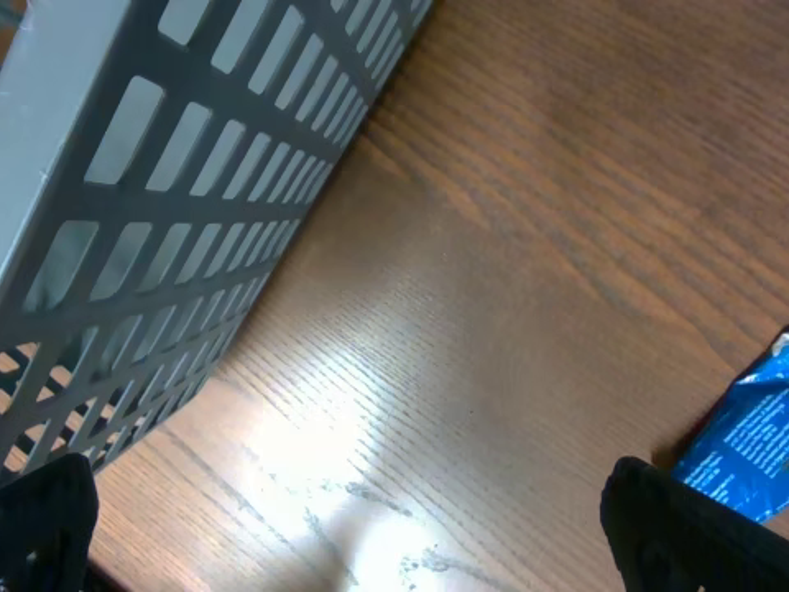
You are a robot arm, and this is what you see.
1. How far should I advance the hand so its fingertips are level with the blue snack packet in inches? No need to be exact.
About 6 in
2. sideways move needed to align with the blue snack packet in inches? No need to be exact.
Right 9 in
